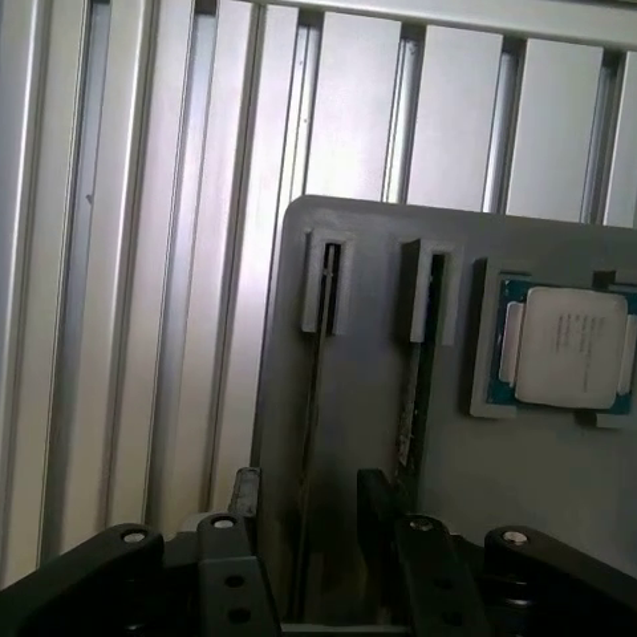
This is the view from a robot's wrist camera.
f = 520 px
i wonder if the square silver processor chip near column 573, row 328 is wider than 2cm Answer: Yes.
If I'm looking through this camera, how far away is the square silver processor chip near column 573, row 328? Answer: 18.5cm.
